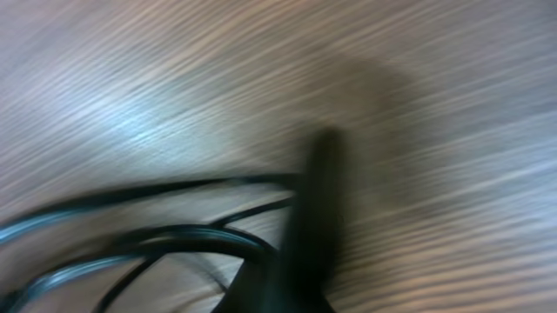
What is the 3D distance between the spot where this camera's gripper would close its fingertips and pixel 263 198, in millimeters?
74

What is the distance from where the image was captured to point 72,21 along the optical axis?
0.524ft

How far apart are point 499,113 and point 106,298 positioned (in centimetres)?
28.1

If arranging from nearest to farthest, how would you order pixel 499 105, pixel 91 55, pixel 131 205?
1. pixel 499 105
2. pixel 91 55
3. pixel 131 205

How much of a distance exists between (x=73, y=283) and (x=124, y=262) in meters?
0.055

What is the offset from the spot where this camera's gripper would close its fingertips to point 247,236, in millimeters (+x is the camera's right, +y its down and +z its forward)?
(-17, 15, 82)

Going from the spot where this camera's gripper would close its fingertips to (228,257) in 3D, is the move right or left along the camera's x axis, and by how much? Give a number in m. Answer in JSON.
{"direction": "left", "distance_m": 0.030}

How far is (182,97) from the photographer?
16.0 centimetres

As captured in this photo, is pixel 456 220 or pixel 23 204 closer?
pixel 456 220

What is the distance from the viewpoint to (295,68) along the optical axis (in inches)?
5.74

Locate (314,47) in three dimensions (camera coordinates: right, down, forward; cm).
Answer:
(2.0, -5.4, 14.2)

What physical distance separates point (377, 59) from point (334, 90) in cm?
2.5

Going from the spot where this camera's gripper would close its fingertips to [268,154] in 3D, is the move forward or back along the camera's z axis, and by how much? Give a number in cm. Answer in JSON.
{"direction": "forward", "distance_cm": 6.6}

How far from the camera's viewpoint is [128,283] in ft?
0.670

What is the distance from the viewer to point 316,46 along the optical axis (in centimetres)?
14.1

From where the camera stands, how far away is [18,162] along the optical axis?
0.193m

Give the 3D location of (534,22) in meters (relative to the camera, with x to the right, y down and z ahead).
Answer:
(0.114, -0.059, 0.123)

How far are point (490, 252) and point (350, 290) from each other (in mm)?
81

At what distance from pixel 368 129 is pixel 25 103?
0.212 metres

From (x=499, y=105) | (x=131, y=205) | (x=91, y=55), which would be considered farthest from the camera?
(x=131, y=205)

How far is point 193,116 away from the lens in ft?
0.532

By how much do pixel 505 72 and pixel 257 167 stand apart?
131mm

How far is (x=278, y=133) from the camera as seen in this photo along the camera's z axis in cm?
15.6

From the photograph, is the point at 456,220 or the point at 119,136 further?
the point at 119,136

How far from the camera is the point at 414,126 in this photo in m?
0.143

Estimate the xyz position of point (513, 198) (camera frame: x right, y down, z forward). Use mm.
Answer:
(123, 22, 144)
